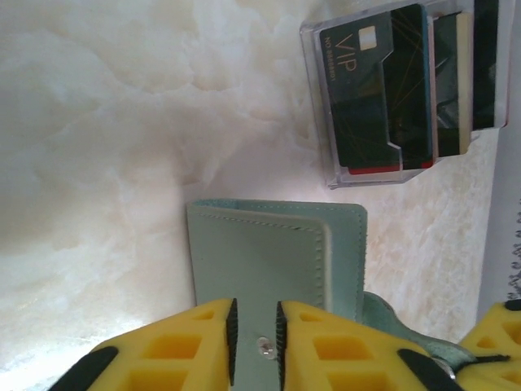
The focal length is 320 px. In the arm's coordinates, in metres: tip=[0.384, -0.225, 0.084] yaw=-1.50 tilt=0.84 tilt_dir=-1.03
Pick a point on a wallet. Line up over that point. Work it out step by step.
Wallet: pixel (263, 252)
Going straight down, the gripper lands at: (149, 262)
Gap right in the picture ≈ 0.020 m
Gap up in the picture ≈ 0.011 m
Picture right, in the arm's axes = (cos(yaw), sin(yaw)) = (cos(-1.50), sin(-1.50)) = (0.071, -0.997)
Picture up, in the arm's axes = (-sin(yaw), cos(yaw)) = (0.997, 0.071)
Move = gap right × picture right + gap up × picture up = 0.020 × (0.071, -0.997) + 0.011 × (0.997, 0.071) = (0.012, -0.019) m
New position = tip + move = (0.384, -0.225) + (0.012, -0.019) = (0.396, -0.244) m
Distance to move = √(0.012² + (-0.019)²) = 0.022 m
Lined up already (within 0.02 m)? 0.022 ≥ 0.02, so no
